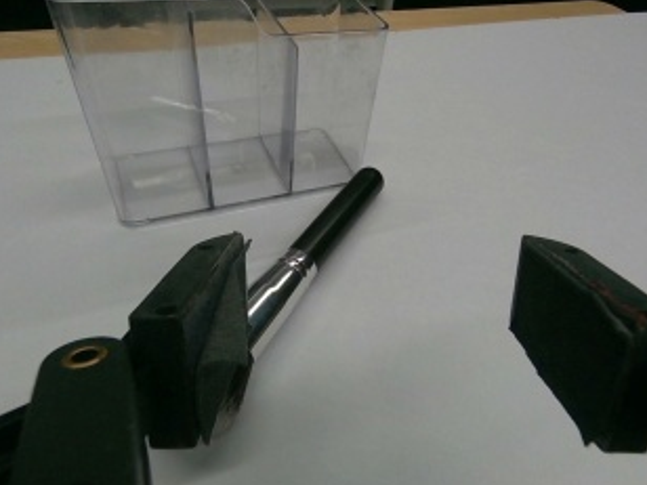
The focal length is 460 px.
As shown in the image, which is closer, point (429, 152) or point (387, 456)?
point (387, 456)

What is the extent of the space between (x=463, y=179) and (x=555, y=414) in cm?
14.4

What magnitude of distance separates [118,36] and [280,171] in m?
0.092

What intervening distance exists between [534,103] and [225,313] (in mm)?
342

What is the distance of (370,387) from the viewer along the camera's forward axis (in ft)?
0.549

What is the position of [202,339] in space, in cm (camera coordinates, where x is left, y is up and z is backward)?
(2.0, -1.6, -7.6)

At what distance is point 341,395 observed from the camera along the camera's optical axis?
6.45 inches

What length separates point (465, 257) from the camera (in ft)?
0.729

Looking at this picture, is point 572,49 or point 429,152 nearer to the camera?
point 429,152

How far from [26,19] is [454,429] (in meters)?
1.675

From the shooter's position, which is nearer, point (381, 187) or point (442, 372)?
point (442, 372)

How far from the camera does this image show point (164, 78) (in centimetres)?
17.4

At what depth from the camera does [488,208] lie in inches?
9.88

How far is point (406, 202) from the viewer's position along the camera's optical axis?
248 mm

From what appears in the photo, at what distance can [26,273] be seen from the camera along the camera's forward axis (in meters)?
0.187

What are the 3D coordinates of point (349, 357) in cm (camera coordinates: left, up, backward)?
(-1.0, -4.5, -17.5)

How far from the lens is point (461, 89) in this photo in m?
0.353

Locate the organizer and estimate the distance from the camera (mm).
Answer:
(206, 97), 185 mm

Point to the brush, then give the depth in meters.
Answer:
[332,225], 0.209 meters
